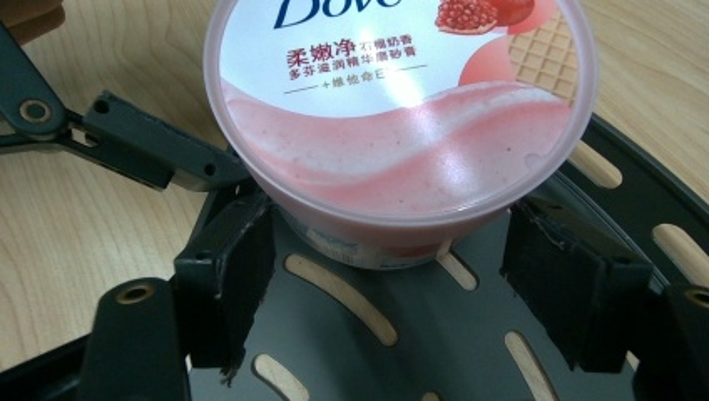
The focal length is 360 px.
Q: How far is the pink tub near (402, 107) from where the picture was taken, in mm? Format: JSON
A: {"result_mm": 70}
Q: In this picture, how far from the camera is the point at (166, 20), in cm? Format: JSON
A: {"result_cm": 21.8}
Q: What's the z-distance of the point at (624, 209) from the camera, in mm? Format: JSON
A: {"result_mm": 148}
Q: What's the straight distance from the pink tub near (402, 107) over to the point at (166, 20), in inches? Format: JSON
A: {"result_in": 8.4}
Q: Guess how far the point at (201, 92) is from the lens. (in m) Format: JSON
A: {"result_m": 0.195}
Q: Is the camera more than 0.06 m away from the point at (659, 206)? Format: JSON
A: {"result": true}
